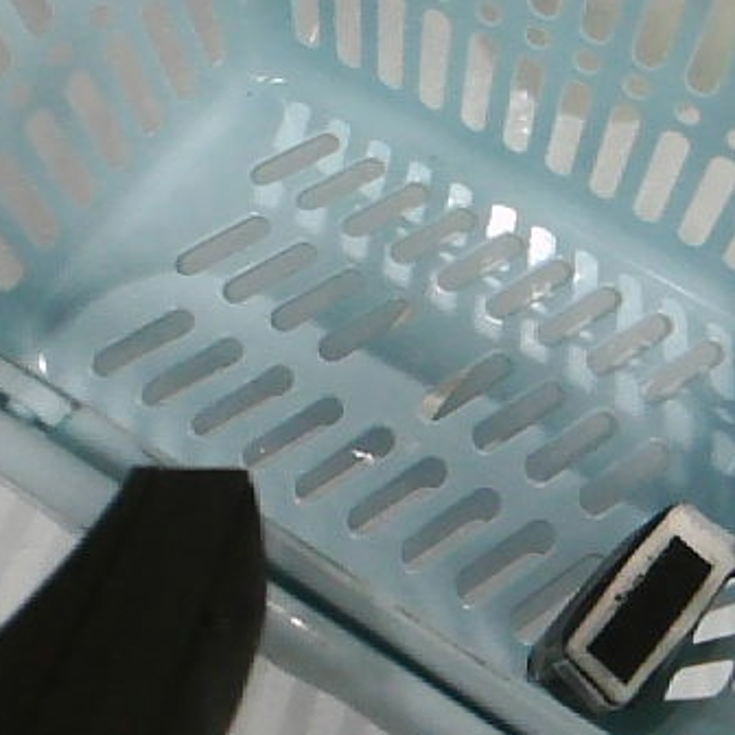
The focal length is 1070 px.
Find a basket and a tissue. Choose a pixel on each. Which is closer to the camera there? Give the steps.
Basket: at (447, 18), depth ≈ 38.0 cm
Tissue: at (648, 609), depth ≈ 29.5 cm
Depths: 29.5 < 38.0
Closer: tissue
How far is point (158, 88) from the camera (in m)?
0.402
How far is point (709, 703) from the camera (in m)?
0.286
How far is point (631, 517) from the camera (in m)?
0.379
